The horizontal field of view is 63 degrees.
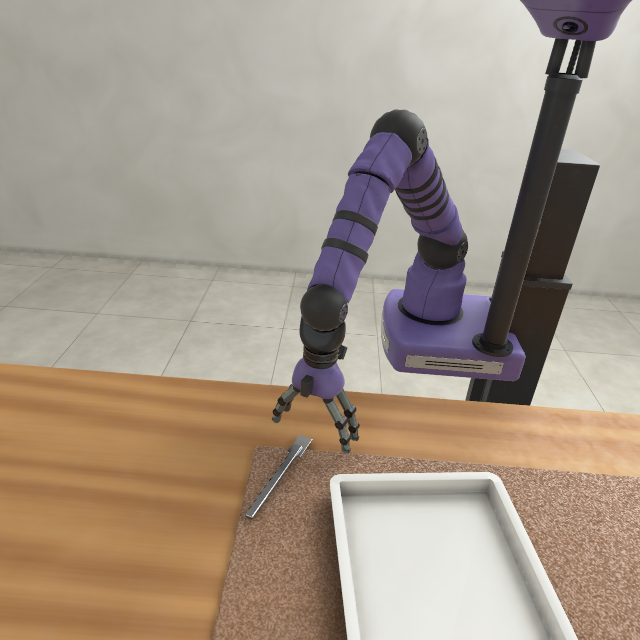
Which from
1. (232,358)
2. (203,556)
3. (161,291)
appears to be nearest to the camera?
(203,556)

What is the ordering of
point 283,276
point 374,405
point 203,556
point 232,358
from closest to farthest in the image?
1. point 203,556
2. point 374,405
3. point 232,358
4. point 283,276

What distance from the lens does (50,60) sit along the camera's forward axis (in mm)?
2817

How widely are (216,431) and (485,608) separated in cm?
54.2

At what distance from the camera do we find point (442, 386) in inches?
95.09

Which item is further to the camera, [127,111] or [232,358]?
[127,111]

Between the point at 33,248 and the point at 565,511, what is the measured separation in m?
3.487

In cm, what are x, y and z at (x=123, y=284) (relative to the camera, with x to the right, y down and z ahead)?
(-117.0, -21.1, 309.6)

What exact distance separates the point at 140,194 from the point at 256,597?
2889mm

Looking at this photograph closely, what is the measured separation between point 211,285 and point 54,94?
1.358 metres

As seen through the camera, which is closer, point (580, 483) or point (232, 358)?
point (580, 483)

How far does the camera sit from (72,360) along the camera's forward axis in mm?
2419

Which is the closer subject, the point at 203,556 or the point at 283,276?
the point at 203,556

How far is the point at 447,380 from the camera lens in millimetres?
2458

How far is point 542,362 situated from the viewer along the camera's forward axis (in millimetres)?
1273

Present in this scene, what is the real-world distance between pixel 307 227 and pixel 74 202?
144.9 centimetres

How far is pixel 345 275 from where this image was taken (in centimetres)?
81.3

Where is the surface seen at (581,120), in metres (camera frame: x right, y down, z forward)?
(1.420, -1.084, 2.825)

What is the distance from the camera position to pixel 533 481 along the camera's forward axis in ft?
3.039

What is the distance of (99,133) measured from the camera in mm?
2998

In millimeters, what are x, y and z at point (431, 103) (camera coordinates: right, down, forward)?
(605, -1175, 2823)

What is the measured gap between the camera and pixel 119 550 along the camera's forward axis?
76.9cm

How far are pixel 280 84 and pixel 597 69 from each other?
1658mm
